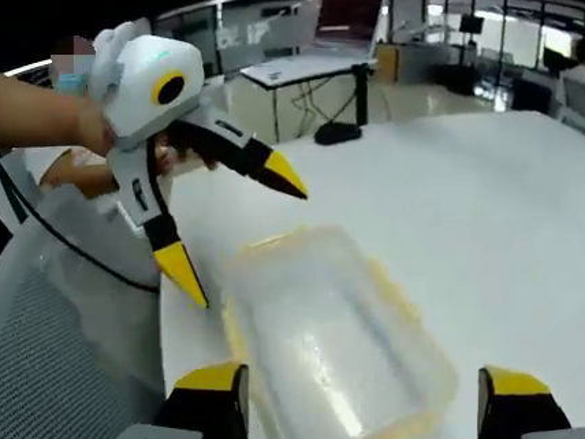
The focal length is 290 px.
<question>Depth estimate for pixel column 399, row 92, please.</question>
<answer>Pixel column 399, row 92 sits about 155.3 in away.</answer>
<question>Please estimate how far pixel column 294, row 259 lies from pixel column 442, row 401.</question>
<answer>Just about 8.2 in.</answer>
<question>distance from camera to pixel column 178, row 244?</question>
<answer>The camera is 7.2 in from pixel column 178, row 244.</answer>
